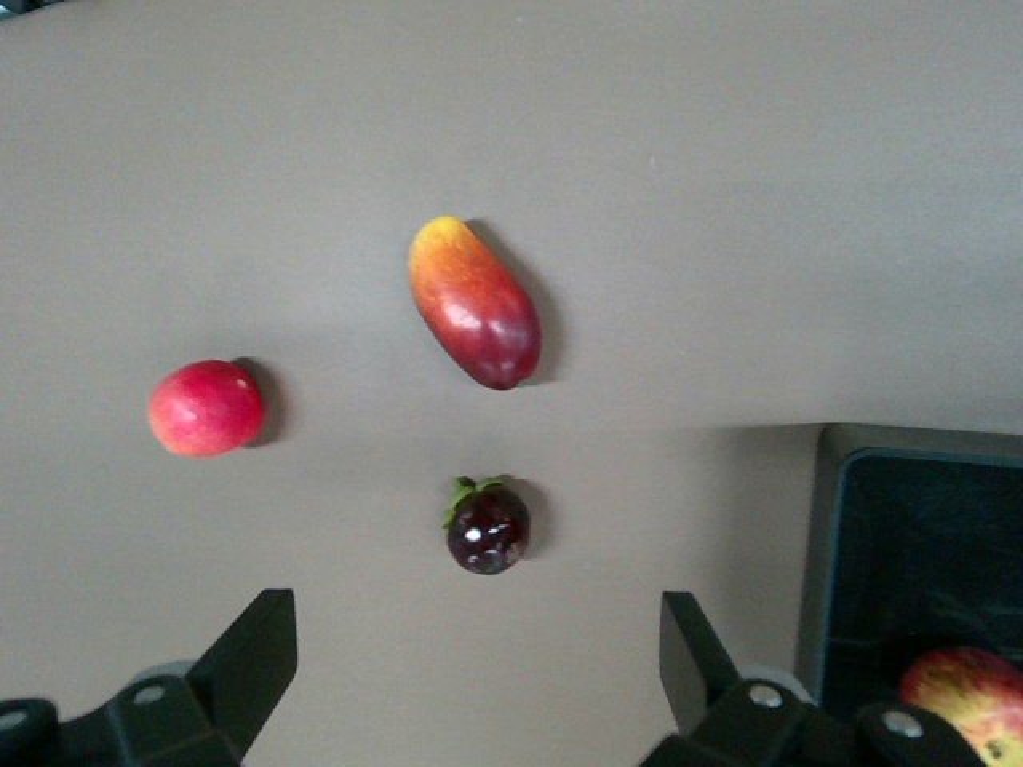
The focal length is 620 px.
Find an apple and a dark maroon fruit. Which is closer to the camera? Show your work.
Apple: at (966, 697), depth ≈ 33.5 cm
Dark maroon fruit: at (488, 528), depth ≈ 41.1 cm
Compare the depths: 33.5 < 41.1
Closer: apple
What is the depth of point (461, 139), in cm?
42.5
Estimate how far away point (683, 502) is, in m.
0.424
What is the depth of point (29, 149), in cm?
53.6
